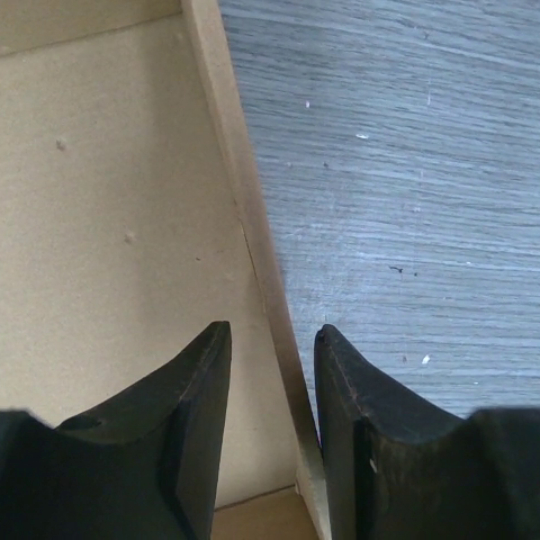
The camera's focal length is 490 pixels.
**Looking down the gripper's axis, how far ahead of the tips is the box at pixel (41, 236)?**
29 mm

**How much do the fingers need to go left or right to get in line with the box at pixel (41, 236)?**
left by 74 mm

